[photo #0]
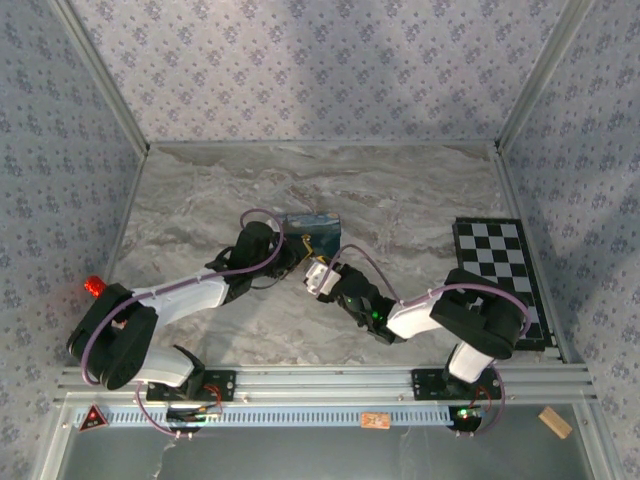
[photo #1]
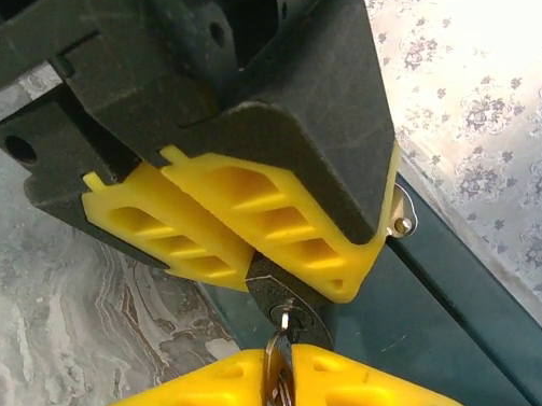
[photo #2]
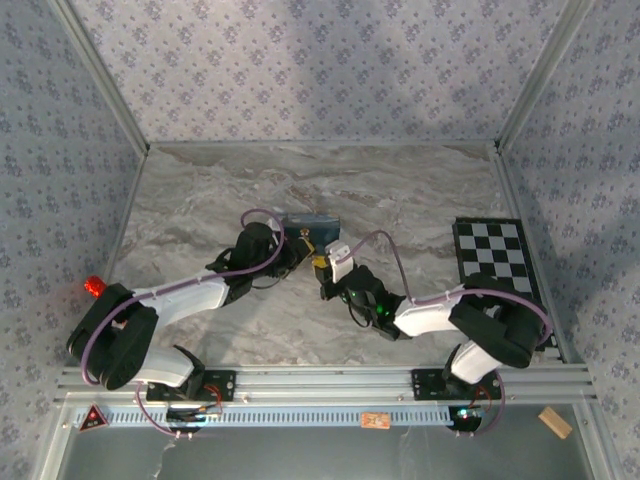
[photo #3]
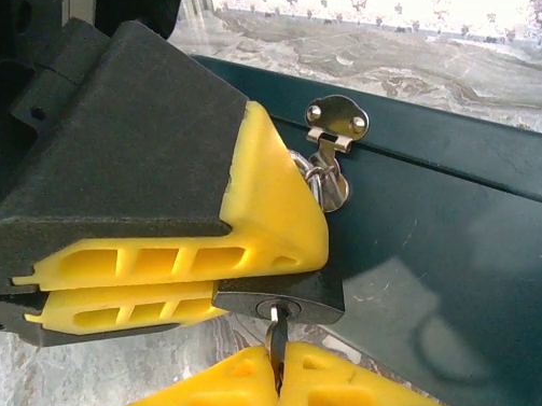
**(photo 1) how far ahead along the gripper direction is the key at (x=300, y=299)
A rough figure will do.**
Approx. 1 cm

